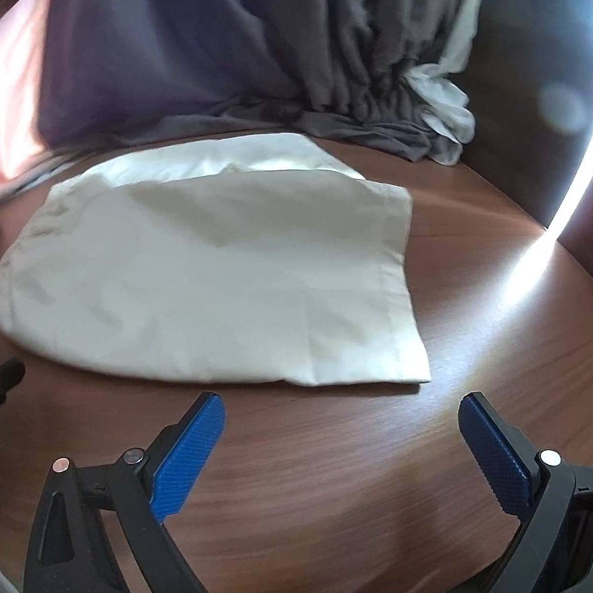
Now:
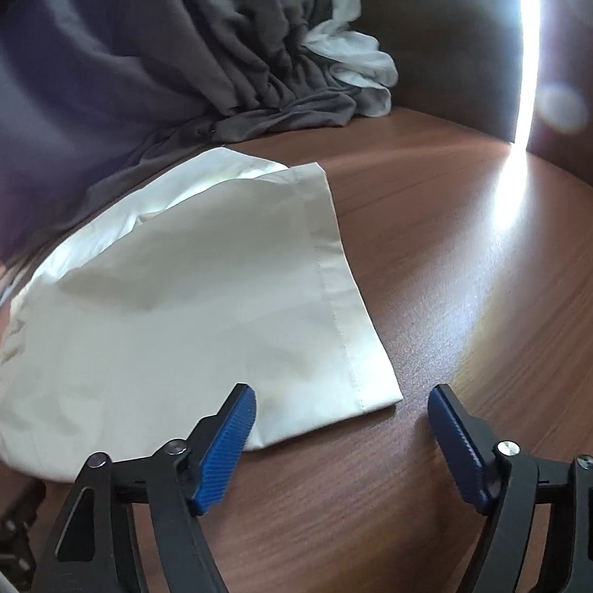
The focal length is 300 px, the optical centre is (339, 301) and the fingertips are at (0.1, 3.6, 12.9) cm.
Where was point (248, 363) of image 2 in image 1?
[306, 320]
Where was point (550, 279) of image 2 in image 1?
[546, 340]
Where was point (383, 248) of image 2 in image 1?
[430, 274]
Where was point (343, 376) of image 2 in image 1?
[390, 351]
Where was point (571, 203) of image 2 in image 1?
[579, 292]
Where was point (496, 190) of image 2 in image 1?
[522, 261]
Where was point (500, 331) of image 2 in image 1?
[501, 361]
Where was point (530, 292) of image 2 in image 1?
[529, 344]
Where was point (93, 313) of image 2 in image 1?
[165, 227]
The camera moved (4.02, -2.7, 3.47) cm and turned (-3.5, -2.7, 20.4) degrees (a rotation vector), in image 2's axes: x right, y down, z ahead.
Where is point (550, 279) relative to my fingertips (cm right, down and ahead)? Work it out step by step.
Match in image 1: (546, 340)
Lens distortion: too large to triangulate
Depth ≈ 15.0 cm
Right of the camera ≈ 12.9 cm
Down from the camera ≈ -1.3 cm
Offset = (right, down, depth) - fingertips = (12.9, -1.3, 15.0) - (0.1, 3.6, 12.9) = (12.8, -4.9, 2.1) cm
If I closed now, would that point be between the fingertips? no
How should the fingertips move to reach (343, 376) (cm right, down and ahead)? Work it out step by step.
Match in image 1: (390, 351)
Lens distortion: small
With the camera's turn undone = (390, 351) rotated by (3.5, 2.7, -20.4) degrees = (415, 310)
Shift in x = 415 - 343 = 72 px
Pixels from centre = 415 - 339 = 76 px
Depth = (focal length × move right - pixels from centre × move ahead) / shift = (300 × 4.02 - 76 × 3.47) / 72 = (1206 - 263.72) / 72 = 942.28 / 72 = 13.1 cm
Right of the camera = (x - centre x) × depth / focal length = (343 - 339) × 13.1 / 300 = 0.2 cm
Down from the camera = (y - centre y) × depth / focal length = (376 - 301) × 13.1 / 300 = 3.3 cm
Offset = (right, down, depth) - fingertips = (0.2, 3.3, 13.1) - (0.1, 3.6, 12.9) = (0.1, -0.3, 0.2) cm
If I closed now, would that point be between the fingertips? yes
